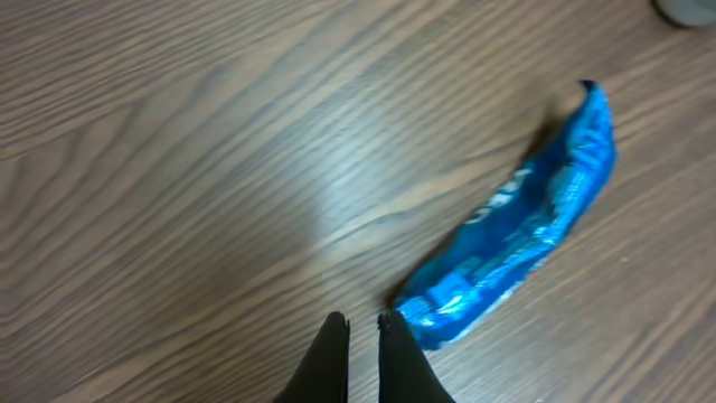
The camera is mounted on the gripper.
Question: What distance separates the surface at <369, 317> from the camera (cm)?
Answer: 22.0 cm.

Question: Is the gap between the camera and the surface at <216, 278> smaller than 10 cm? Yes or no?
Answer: No.

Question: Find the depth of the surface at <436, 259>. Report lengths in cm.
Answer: 20.9 cm.

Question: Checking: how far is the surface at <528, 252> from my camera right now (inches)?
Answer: 7.4 in.

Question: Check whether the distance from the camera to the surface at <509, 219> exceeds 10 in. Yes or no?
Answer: No.

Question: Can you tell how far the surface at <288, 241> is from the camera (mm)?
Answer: 214 mm.

